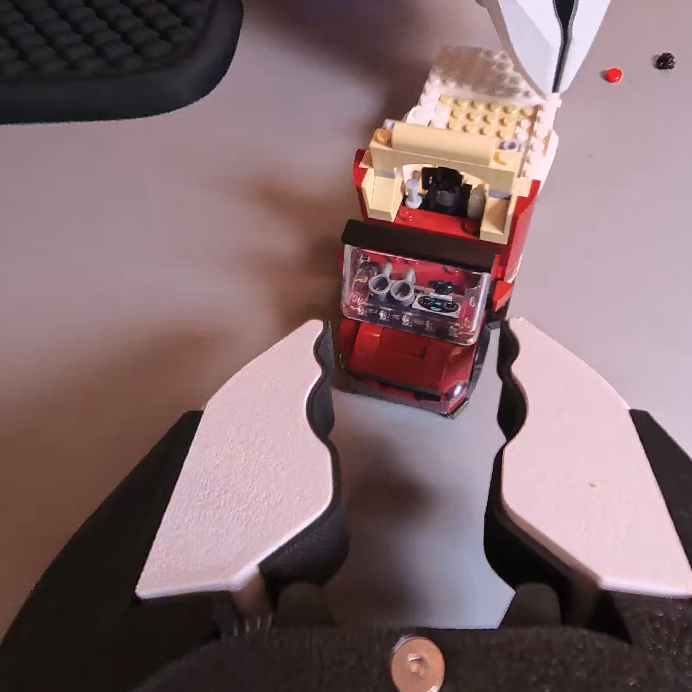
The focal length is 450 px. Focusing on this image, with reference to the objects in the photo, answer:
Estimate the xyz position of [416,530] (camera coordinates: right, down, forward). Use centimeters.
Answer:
(2.7, 6.7, 16.0)

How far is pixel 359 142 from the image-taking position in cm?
24.1

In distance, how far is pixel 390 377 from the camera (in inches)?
6.20

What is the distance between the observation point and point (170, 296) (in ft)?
0.737

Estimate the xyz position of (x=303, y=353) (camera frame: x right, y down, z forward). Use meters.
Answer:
(-0.009, 0.002, 0.112)

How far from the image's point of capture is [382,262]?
148 millimetres

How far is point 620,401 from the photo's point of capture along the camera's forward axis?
0.280ft

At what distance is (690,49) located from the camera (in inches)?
8.83

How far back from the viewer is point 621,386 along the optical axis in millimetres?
163

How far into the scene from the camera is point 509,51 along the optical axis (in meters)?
0.173

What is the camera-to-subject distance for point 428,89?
198mm

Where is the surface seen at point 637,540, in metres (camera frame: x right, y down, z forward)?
(0.043, 0.029, 0.060)
